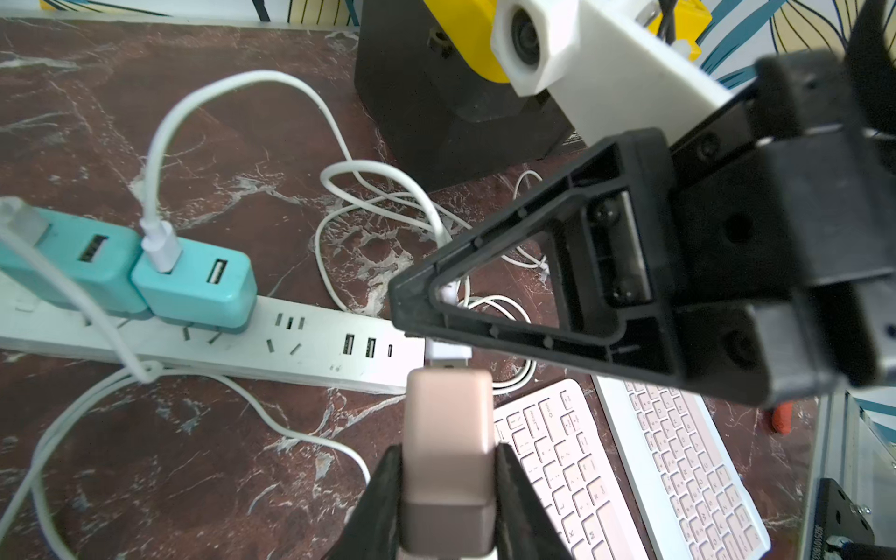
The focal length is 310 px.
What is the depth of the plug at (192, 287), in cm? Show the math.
Real size ≈ 4.0 cm
Endpoints: (184, 324), (203, 243)
Apparent size = √((203 - 184)² + (324 - 243)²) = 83 px
Depth = focal length × real size / apparent size = 310 × 4.0 / 83 = 14.9 cm
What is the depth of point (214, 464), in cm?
17.1
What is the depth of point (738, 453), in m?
0.345
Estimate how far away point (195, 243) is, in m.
0.146
